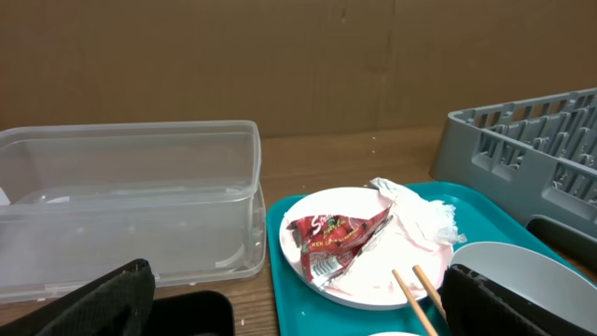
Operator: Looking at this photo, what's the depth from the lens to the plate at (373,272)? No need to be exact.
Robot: Somewhere near 0.31m.
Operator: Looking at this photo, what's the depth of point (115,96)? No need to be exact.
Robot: Somewhere near 0.52m.
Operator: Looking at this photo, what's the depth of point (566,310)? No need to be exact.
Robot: Somewhere near 0.25m.
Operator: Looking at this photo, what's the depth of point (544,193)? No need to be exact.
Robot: Somewhere near 0.35m.
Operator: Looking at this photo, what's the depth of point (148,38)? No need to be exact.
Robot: Somewhere near 0.49m.
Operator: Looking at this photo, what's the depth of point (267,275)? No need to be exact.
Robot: Somewhere near 0.31m.
